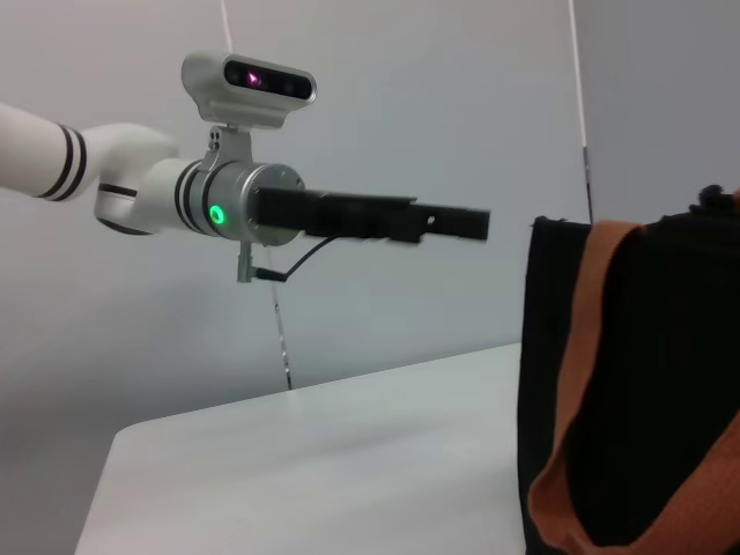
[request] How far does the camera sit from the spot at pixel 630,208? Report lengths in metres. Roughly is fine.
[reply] 0.80 m
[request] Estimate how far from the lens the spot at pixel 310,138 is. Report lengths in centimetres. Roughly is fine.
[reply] 79 cm
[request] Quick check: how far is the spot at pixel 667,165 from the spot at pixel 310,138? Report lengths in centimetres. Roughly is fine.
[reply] 38 cm
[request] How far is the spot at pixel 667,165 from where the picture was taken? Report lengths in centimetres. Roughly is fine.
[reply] 73 cm
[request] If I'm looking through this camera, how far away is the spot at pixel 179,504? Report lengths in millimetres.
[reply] 564 mm
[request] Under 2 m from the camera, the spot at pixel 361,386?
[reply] yes
